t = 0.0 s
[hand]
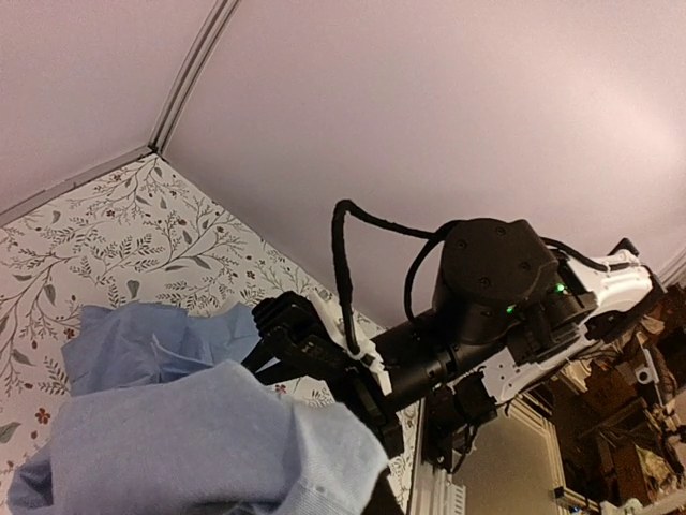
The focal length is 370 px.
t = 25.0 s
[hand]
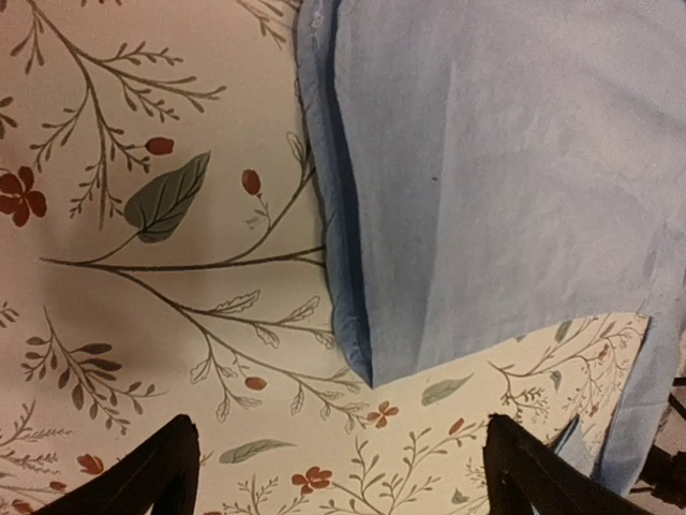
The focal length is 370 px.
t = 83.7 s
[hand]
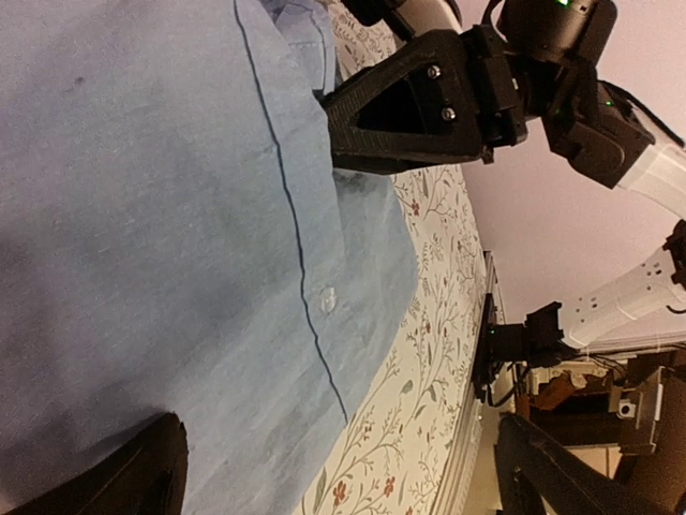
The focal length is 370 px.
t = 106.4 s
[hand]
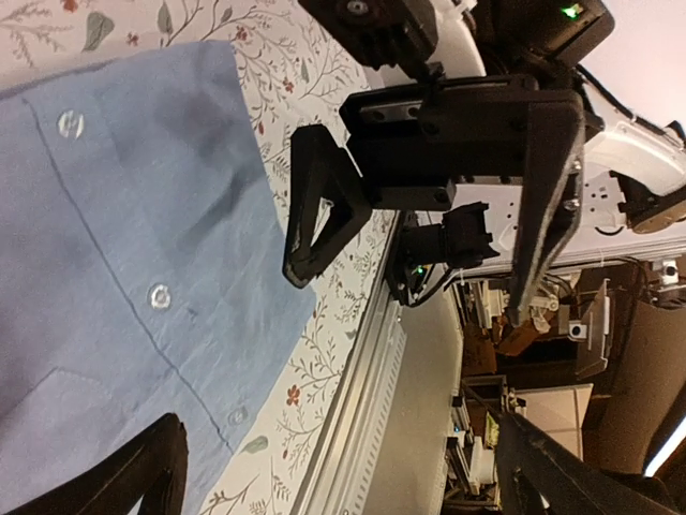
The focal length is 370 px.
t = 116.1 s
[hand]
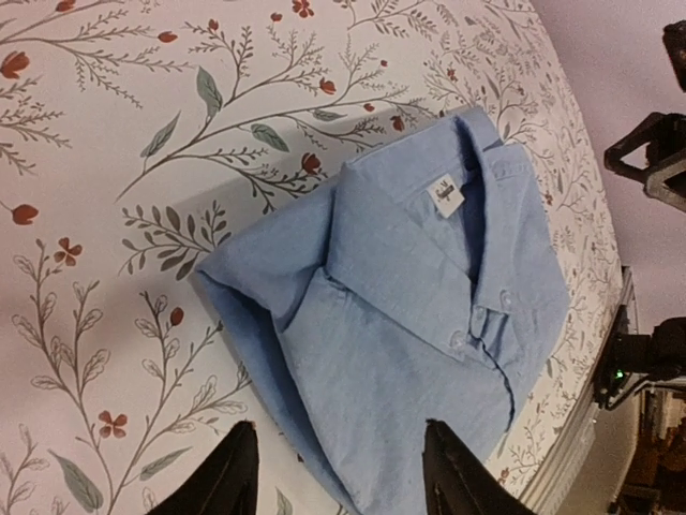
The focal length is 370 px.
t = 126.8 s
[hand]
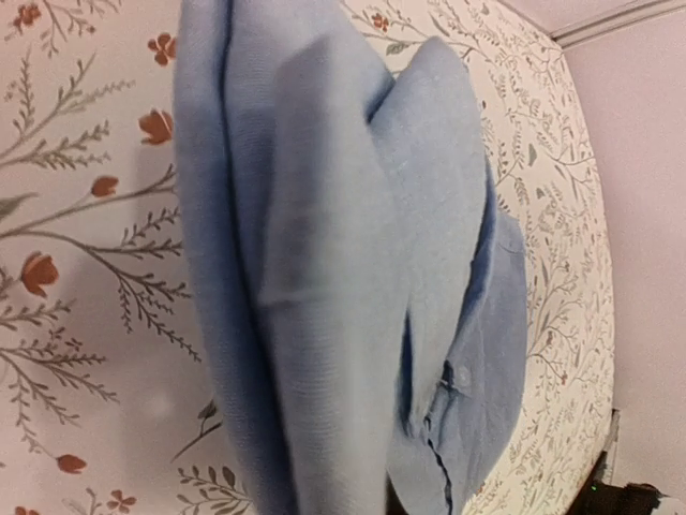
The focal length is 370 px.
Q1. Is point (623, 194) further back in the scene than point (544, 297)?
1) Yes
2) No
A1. 1

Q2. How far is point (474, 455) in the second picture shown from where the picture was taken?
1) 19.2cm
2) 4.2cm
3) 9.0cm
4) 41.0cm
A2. 1

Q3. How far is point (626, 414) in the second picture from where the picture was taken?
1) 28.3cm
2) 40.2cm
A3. 1

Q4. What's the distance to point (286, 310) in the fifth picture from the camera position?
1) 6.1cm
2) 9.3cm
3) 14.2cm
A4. 3

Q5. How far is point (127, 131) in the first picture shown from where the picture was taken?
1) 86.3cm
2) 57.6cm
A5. 2

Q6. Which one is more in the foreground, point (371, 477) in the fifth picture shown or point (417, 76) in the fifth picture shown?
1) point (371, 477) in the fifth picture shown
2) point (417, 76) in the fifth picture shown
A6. 1

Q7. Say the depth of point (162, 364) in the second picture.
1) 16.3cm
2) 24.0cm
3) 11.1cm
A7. 3

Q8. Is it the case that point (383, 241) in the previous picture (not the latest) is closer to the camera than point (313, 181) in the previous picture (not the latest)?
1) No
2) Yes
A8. 2

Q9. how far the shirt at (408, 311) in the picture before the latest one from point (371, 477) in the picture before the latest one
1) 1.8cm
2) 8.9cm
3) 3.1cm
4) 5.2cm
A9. 2

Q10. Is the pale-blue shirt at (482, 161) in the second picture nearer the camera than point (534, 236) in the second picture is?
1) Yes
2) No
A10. 1

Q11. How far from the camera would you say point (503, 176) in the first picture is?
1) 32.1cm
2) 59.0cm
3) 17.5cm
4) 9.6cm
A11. 2

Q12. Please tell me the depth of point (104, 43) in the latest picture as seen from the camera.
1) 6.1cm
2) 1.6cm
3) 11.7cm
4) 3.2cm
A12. 3

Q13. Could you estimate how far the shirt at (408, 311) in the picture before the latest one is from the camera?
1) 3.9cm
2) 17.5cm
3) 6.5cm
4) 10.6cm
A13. 2

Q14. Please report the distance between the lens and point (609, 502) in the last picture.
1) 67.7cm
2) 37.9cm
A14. 2

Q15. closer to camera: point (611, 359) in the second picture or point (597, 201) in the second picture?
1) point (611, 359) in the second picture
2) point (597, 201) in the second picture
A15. 2

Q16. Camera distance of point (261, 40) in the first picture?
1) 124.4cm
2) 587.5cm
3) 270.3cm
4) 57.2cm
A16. 4

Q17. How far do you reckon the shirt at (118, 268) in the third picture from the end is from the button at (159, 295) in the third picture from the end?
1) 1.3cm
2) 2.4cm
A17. 2

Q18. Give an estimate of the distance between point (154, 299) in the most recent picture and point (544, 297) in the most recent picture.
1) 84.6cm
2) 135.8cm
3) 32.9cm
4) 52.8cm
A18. 3

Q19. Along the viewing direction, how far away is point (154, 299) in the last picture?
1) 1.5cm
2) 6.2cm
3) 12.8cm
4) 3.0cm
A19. 3

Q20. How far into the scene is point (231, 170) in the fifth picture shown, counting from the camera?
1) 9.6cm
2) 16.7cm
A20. 2

